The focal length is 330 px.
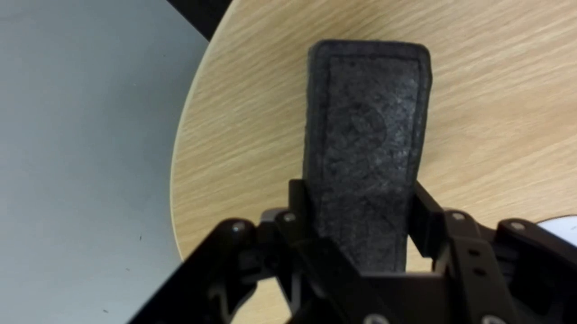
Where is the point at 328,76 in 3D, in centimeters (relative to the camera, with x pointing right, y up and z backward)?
(1.5, 3.5, -13.5)

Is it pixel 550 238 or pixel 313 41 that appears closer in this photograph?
pixel 550 238

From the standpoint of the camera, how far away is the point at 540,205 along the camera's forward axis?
244 millimetres

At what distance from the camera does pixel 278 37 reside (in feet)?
0.563

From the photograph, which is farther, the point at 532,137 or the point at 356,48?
the point at 532,137

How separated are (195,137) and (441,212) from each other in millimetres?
151

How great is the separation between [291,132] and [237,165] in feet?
0.154

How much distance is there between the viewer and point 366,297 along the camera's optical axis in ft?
0.250

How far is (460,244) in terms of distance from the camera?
0.329 feet

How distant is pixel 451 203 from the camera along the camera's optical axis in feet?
0.806

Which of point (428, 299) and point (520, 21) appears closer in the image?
point (428, 299)

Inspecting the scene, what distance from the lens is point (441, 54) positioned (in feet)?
0.575

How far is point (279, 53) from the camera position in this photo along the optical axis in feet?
0.581

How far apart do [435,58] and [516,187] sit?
0.124 m

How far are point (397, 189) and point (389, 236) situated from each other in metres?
0.023

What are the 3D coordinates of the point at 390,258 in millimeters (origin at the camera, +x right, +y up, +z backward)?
(46, -45, -155)

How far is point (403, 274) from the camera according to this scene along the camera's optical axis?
9.7 cm

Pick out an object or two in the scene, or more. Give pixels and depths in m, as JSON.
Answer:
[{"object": "black duster", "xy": [367, 134], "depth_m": 0.140}]
